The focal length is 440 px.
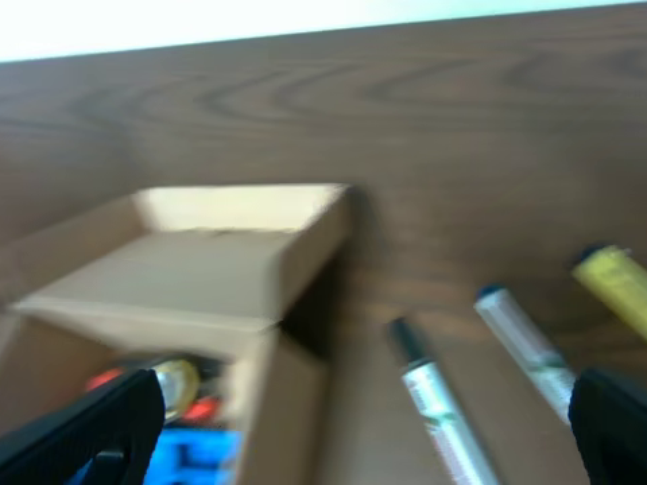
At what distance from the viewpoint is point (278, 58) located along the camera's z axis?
507 millimetres

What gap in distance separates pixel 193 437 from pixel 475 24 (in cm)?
45.1

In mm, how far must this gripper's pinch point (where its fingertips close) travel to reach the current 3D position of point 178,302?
199

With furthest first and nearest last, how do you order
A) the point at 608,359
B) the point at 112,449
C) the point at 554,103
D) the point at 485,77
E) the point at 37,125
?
the point at 37,125, the point at 485,77, the point at 554,103, the point at 608,359, the point at 112,449

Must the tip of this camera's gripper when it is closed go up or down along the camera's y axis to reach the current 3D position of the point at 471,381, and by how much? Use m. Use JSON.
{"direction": "down", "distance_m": 0.059}

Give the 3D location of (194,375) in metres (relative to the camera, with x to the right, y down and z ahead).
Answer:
(-0.092, 0.095, 0.323)

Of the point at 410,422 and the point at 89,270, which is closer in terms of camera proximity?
the point at 410,422

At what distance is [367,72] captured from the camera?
453 millimetres

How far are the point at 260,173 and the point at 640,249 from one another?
0.327 m

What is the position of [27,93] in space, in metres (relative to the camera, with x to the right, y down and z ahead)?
(-0.411, -0.208, 0.642)

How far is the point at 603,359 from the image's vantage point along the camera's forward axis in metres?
0.264

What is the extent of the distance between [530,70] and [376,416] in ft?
1.087

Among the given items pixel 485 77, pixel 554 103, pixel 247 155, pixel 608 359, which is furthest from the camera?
pixel 247 155

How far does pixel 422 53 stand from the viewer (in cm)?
44.0

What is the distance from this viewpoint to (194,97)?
1.706ft

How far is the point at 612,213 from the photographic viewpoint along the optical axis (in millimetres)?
304

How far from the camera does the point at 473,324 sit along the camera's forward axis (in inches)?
11.87

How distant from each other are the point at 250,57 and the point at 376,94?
18.1 centimetres

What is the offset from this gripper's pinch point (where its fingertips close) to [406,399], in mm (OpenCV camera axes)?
(49, 72, 199)

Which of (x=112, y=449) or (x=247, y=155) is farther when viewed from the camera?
(x=247, y=155)

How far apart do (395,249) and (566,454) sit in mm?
180

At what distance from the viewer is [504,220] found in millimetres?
330

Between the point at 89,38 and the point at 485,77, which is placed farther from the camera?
the point at 89,38

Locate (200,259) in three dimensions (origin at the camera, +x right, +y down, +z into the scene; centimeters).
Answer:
(-9.0, 1.2, 33.2)

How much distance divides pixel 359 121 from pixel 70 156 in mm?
353

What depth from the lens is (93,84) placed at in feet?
1.975

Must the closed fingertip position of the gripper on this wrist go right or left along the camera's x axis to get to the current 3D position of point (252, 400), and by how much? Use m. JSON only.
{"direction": "left", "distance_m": 0.043}
